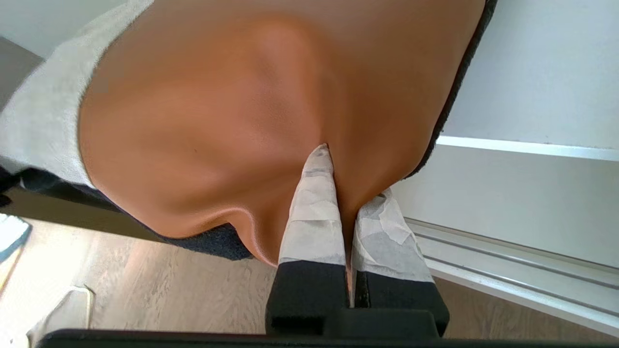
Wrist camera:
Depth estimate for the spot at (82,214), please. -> 23.0 inches
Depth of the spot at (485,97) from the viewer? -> 9.3 inches
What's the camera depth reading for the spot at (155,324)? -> 48.1 inches
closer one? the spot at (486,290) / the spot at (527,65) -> the spot at (527,65)
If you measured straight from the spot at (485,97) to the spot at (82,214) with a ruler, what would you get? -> 26.7 inches
